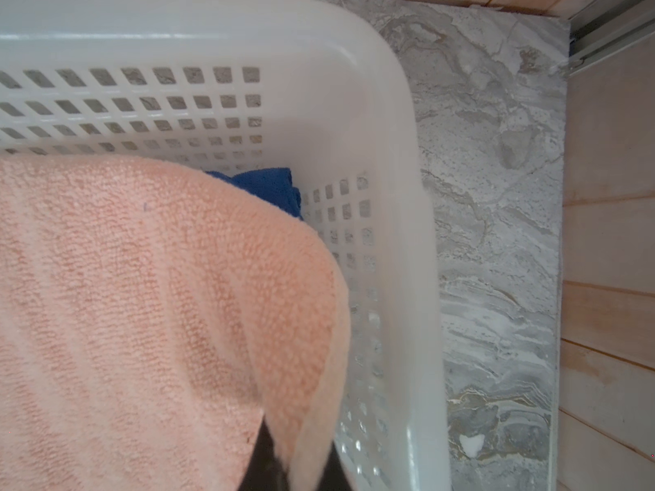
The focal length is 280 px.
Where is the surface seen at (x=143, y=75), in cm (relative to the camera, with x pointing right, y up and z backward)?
(-6.6, 5.7, -9.0)

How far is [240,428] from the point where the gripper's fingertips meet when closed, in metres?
0.030

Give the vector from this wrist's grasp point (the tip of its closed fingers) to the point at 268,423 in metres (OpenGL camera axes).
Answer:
(-0.002, 0.006, 0.024)

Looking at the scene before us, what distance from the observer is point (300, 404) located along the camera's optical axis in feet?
0.236

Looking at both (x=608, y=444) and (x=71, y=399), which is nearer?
(x=71, y=399)

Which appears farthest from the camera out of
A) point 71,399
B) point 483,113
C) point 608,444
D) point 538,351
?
point 608,444

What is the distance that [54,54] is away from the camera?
7.6cm

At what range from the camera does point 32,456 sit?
11.1 centimetres

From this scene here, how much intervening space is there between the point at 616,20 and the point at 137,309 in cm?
38.7

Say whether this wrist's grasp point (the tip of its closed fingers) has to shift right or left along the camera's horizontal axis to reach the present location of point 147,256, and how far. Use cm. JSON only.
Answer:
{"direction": "left", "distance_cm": 5.8}

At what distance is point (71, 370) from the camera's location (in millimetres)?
109

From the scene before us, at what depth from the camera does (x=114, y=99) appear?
96 millimetres

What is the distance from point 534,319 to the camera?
246mm

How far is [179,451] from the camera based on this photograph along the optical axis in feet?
0.379

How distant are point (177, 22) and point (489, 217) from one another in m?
0.233

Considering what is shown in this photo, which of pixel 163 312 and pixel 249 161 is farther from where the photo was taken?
pixel 249 161

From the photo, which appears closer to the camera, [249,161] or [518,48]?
[249,161]

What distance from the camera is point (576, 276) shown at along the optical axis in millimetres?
255

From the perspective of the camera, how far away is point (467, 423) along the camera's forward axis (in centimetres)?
23.6

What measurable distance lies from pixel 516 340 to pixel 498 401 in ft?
0.156

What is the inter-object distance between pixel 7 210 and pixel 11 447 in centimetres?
10.2

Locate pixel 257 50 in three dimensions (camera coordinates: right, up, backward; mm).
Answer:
(-24, 63, -91)

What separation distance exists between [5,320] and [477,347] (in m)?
0.289

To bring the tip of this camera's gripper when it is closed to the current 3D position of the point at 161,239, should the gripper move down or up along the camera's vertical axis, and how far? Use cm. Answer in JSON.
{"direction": "up", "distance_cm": 5.1}

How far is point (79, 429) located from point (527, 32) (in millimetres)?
375

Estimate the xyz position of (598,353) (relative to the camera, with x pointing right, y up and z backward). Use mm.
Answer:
(221, -83, -261)

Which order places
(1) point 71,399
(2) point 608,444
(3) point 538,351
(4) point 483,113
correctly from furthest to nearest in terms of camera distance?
(2) point 608,444
(3) point 538,351
(4) point 483,113
(1) point 71,399
